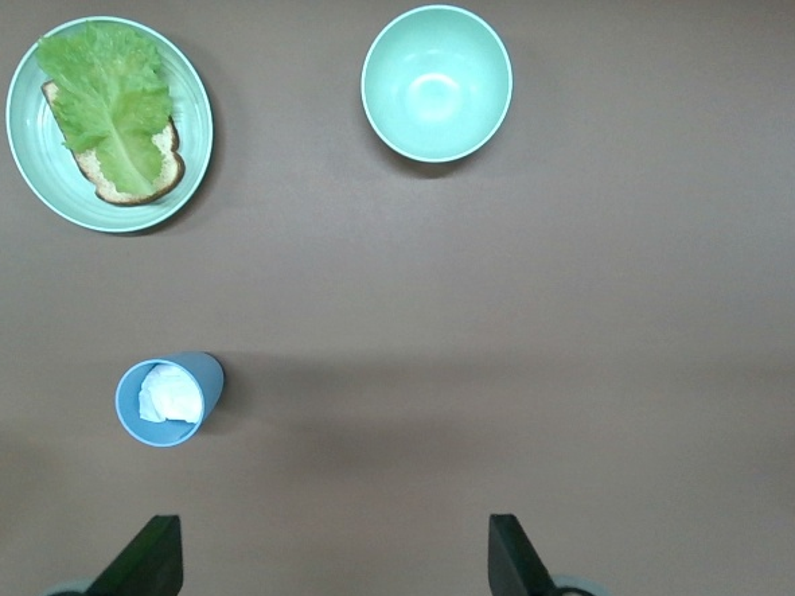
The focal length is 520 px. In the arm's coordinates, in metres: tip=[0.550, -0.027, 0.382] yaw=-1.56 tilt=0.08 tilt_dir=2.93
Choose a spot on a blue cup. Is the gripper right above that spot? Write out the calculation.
Blue cup: at (168, 401)
Where the gripper would land: (367, 325)
Gap right in the image ≈ -0.191 m
Gap up in the image ≈ -0.060 m
Image right, in the arm's axes = (cos(yaw), sin(yaw)) = (cos(-1.56), sin(-1.56)) = (0.011, -1.000)
Image up, in the arm's axes = (-sin(yaw), cos(yaw)) = (1.000, 0.011)
Move = gap right × image right + gap up × image up = -0.191 × (0.011, -1.000) + (-0.060) × (1.000, 0.011) = (-0.062, 0.190) m
New position = tip + move = (0.550, -0.027) + (-0.062, 0.190) = (0.488, 0.163) m
Distance to move = √((-0.062)² + 0.190²) = 0.200 m
Lined up (within 0.02 m)? 0.200 ≥ 0.02, so no
